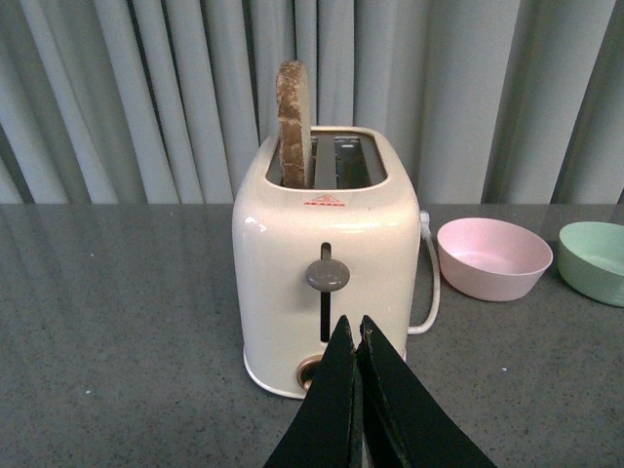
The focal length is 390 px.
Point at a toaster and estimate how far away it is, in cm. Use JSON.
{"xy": [326, 251], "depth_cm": 22.0}
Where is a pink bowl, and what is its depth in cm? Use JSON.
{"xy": [492, 258], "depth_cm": 46.6}
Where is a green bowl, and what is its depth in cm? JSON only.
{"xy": [590, 263], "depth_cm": 38.5}
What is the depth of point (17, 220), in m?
0.569
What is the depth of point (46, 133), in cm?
58.1
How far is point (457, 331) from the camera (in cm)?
36.4
